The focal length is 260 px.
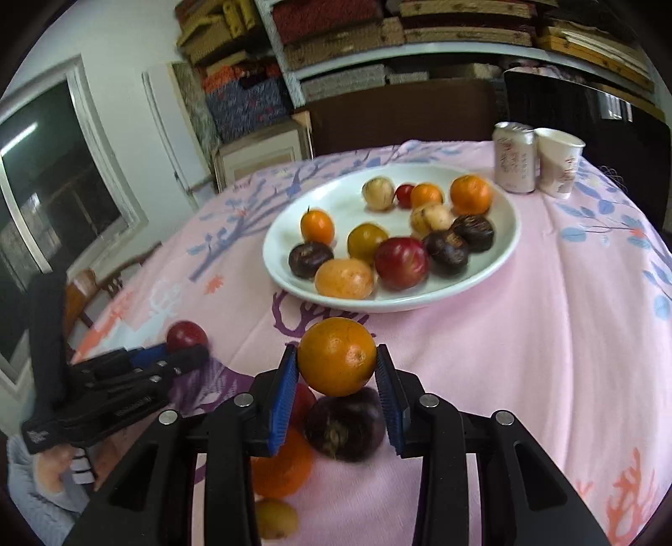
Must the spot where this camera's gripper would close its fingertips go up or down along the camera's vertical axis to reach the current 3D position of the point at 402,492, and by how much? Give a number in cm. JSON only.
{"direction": "down", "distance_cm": 7.3}

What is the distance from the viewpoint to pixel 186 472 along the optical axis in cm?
5.0

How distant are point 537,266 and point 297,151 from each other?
1.156 m

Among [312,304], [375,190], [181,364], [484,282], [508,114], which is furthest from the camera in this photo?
[508,114]

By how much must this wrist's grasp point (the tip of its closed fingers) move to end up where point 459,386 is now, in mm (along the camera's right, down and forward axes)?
(74, 25, 8)

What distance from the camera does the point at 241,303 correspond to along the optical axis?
0.250 meters

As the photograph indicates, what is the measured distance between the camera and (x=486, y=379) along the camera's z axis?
133 mm

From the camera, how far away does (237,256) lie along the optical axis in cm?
32.3

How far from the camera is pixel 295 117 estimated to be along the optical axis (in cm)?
99.8

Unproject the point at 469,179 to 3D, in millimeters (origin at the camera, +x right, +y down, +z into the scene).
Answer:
(135, -109, 223)

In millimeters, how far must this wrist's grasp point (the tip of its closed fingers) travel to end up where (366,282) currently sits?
67

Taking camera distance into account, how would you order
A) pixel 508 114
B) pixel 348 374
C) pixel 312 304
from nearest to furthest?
pixel 348 374, pixel 312 304, pixel 508 114

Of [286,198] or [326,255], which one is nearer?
[326,255]

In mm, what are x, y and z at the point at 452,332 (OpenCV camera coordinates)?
(80, 32, 165)

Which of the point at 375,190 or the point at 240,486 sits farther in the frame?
the point at 375,190

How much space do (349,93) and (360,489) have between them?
1220mm

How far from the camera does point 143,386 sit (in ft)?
0.372

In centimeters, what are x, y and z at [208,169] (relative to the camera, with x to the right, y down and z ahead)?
(-77.9, -70.8, 131.4)

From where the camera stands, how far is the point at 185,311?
0.271m

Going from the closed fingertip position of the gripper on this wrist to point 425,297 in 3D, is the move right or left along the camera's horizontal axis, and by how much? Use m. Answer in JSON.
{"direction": "right", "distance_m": 0.051}

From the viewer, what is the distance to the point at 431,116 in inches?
32.60

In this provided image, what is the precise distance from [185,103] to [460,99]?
143.5 cm

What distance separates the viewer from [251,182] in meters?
0.574

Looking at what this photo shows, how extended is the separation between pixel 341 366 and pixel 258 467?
0.231 ft

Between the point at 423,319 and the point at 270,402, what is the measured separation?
136 millimetres

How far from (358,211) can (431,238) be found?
14.6 cm

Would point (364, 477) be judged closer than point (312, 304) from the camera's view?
Yes
